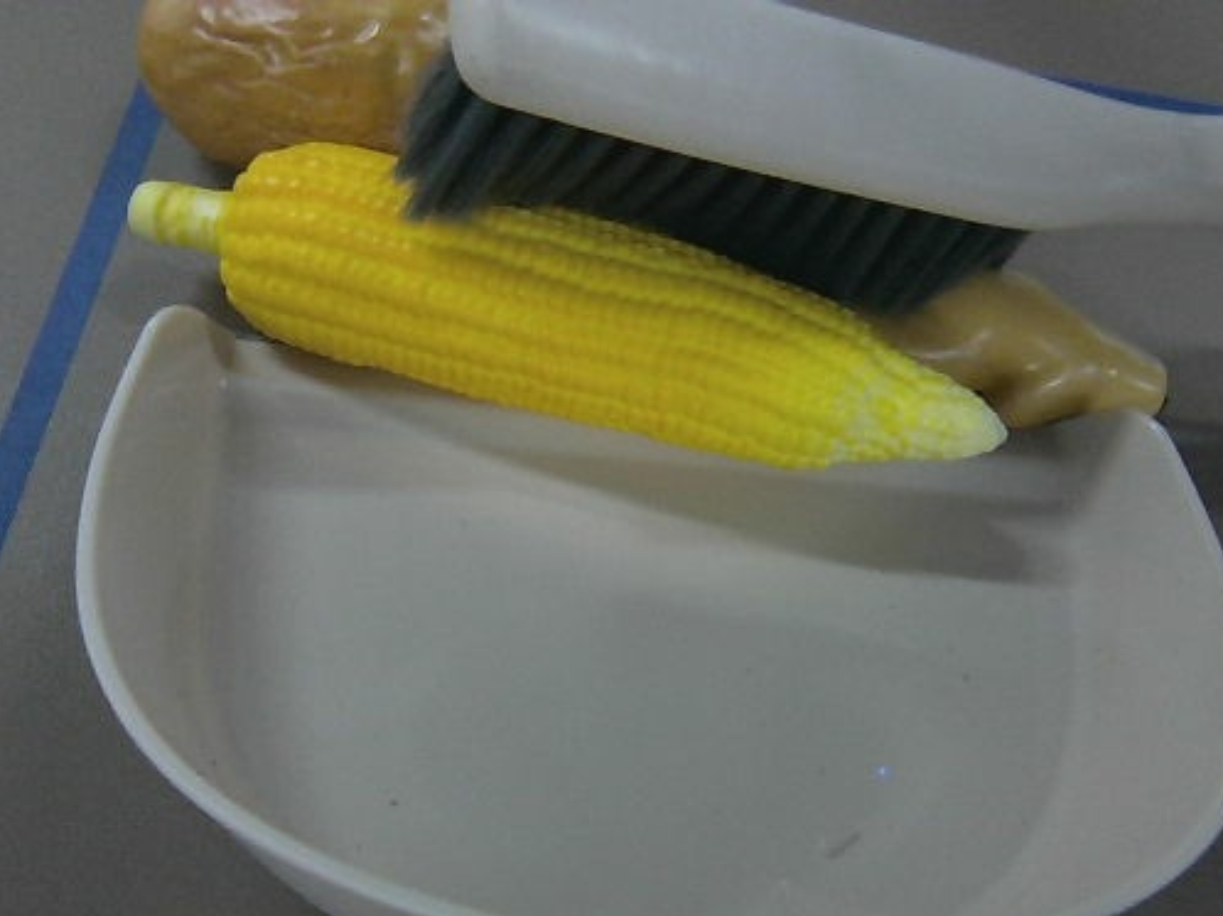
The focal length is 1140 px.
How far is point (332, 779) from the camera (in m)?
0.246
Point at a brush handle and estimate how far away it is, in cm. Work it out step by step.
Location: (767, 87)
Edges: (914, 207), (944, 50)
Span in the image = sqrt((944 - 914)^2 + (207 - 50)^2) = 160 px
Actual span: about 3.0 cm
Depth = focal length * actual span / span in the image = 1140 * 3.0 / 160 = 21.4 cm
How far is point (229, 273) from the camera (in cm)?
26.1
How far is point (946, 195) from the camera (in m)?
0.223
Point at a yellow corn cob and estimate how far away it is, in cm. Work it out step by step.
Location: (575, 318)
Edges: (139, 192), (997, 444)
Span in the image = sqrt((997 - 139)^2 + (444 - 192)^2) = 894 px
Actual span: about 20.4 cm
Depth = focal length * actual span / span in the image = 1140 * 20.4 / 894 = 26.0 cm
